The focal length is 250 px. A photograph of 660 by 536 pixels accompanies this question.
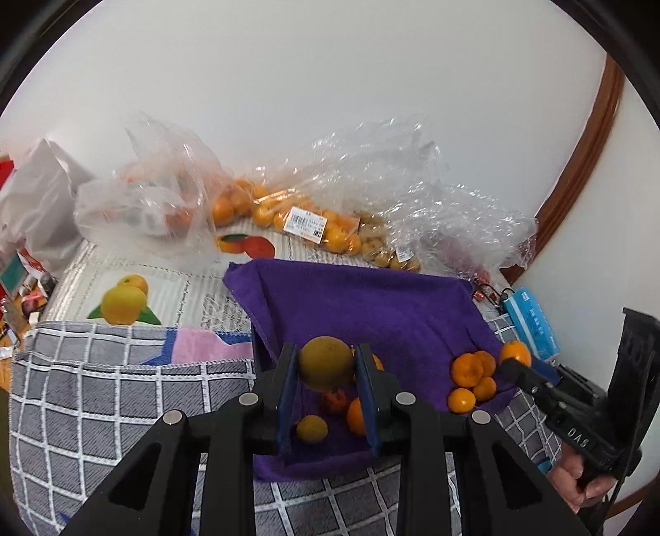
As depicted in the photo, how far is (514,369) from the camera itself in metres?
0.153

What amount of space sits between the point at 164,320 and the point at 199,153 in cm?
16.7

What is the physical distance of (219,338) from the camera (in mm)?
222

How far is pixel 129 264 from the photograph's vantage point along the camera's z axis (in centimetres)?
23.0

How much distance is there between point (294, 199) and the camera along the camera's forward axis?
34.5 cm

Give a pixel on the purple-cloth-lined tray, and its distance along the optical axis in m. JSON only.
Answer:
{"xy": [371, 300], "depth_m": 0.322}

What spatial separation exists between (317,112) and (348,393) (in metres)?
0.376

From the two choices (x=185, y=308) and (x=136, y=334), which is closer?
(x=136, y=334)

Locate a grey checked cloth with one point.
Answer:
(103, 391)

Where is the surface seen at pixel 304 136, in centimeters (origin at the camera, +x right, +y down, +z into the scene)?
(-3.3, -23.2, 34.1)

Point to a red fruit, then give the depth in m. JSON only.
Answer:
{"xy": [334, 401], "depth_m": 0.199}

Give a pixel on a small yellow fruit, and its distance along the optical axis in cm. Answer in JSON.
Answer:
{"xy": [312, 429], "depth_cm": 17.5}

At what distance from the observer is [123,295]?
202 mm

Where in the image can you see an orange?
[355, 417]

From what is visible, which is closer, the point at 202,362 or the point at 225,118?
the point at 202,362

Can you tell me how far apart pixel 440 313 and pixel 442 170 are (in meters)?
0.258

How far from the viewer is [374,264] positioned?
1.267ft

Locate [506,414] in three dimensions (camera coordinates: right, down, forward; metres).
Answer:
(0.262, 0.185, 0.265)

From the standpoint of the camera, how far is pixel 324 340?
0.114 m

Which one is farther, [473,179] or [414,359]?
[473,179]

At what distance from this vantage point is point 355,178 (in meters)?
0.346

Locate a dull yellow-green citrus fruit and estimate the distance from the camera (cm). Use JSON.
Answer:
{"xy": [325, 362], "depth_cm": 10.8}

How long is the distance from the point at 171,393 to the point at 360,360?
0.167 metres
